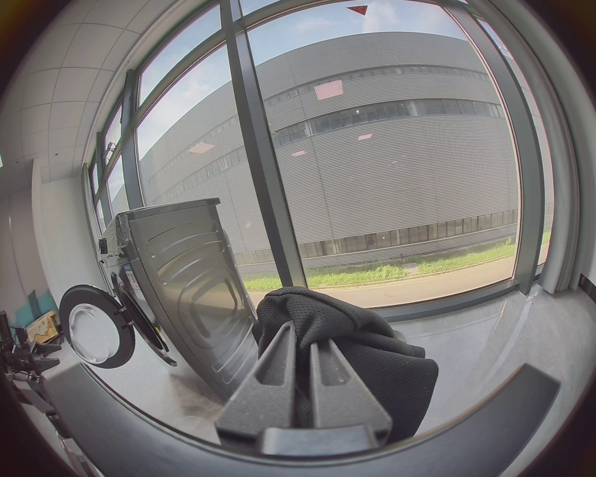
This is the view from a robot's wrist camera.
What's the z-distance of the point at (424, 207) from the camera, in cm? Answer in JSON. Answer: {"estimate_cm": 63.0}
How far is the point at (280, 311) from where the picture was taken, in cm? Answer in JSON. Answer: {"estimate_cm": 9.6}
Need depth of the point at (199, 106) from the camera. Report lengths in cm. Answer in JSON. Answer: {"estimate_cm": 78.7}
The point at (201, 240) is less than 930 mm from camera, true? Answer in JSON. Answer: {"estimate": true}
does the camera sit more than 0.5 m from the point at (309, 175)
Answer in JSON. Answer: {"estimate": true}
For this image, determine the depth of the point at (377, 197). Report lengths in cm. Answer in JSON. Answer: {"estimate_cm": 67.7}
